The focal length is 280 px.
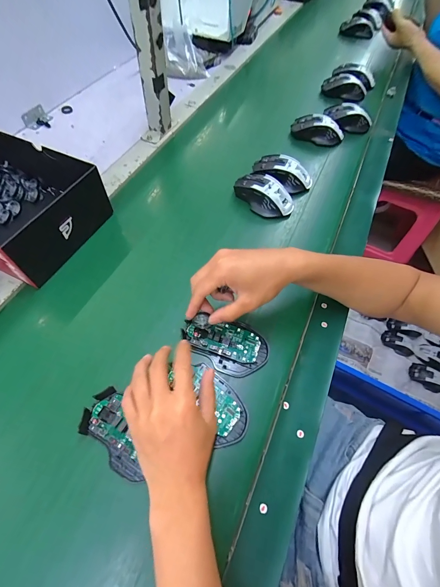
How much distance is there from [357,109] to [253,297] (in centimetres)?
60.6

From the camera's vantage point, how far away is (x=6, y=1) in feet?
2.155

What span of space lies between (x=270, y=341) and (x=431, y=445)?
276 mm

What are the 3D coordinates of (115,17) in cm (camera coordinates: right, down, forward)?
(-23.4, -61.5, 65.7)

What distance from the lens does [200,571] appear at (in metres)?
0.214

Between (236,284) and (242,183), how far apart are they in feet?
0.929

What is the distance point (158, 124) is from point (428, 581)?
0.807m

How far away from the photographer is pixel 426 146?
0.917 meters

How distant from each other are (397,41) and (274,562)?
4.060 feet

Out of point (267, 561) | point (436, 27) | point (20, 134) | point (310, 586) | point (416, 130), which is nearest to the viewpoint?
point (267, 561)

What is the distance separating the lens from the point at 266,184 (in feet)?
1.670

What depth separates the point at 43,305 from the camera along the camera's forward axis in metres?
0.422

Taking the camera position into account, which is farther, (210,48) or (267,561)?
(210,48)

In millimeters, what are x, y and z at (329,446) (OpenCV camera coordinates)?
(171, 238, 432)

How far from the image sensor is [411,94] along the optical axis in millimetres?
852

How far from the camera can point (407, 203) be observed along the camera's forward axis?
1022mm

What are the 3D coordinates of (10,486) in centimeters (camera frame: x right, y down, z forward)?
(-23.3, 21.6, 30.5)

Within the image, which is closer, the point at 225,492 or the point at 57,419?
the point at 225,492

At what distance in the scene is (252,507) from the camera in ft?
0.946

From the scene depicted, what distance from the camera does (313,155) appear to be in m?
0.630

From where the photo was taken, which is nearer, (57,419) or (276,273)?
(276,273)

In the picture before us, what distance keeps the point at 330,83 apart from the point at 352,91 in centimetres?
6.0

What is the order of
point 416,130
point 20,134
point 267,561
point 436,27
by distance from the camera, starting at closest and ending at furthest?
point 267,561
point 20,134
point 436,27
point 416,130
